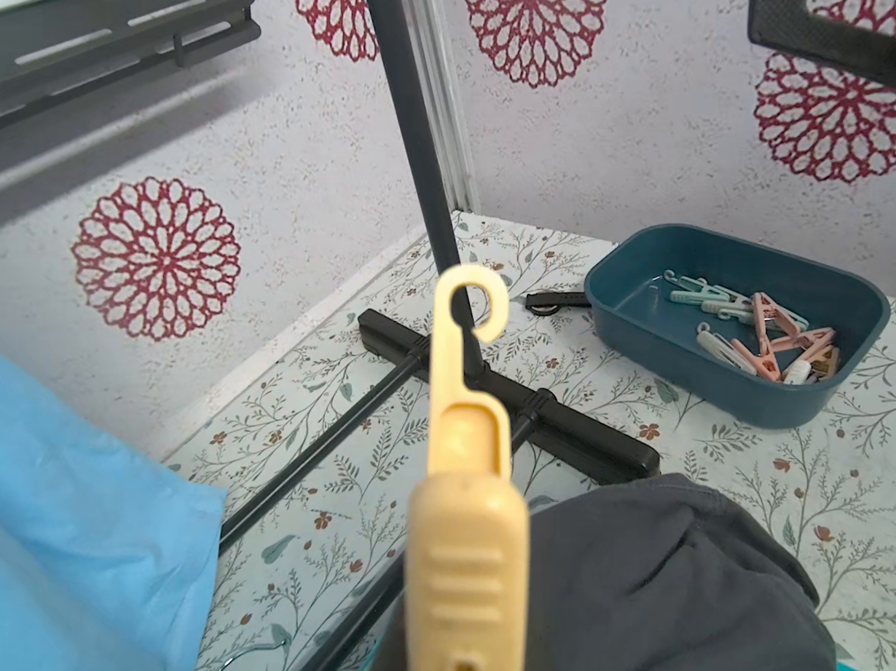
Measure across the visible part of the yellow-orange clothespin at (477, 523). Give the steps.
True size ~ 1.5 cm
Opposite edges: (408, 522), (528, 525)
Size in pixels = sqrt((528 - 408)**2 + (525 - 522)**2) = 120 px
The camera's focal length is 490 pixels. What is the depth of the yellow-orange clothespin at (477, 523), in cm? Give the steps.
Depth = focal length * true size / size in pixels = 490 * 1.5 / 120 = 6.1 cm
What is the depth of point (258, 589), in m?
0.416
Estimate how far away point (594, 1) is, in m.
0.574
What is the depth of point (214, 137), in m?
0.527
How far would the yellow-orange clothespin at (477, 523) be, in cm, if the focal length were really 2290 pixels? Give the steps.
Depth = focal length * true size / size in pixels = 2290 * 1.5 / 120 = 28.6 cm
